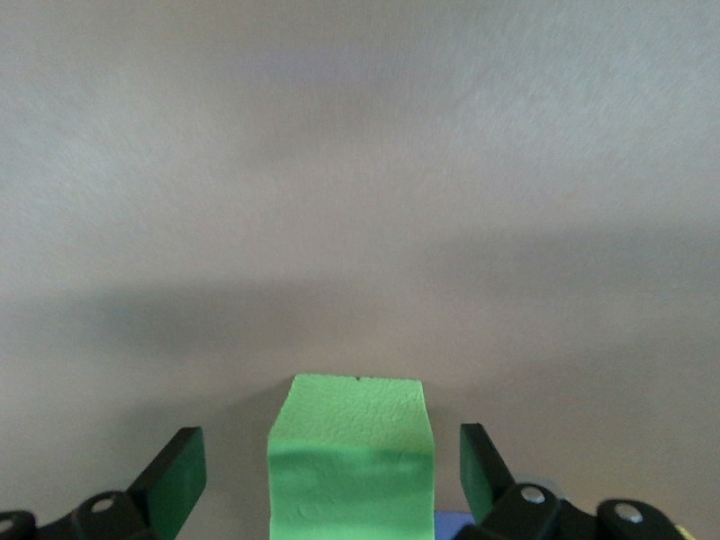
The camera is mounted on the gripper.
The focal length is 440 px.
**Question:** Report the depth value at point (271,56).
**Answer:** Its depth is about 186 mm.

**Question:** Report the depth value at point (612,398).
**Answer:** Its depth is about 202 mm.

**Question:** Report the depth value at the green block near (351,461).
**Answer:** Its depth is about 151 mm.

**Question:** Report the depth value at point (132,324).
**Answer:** Its depth is about 209 mm.

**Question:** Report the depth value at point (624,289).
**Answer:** Its depth is about 194 mm.

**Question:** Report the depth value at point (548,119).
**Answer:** Its depth is about 184 mm.

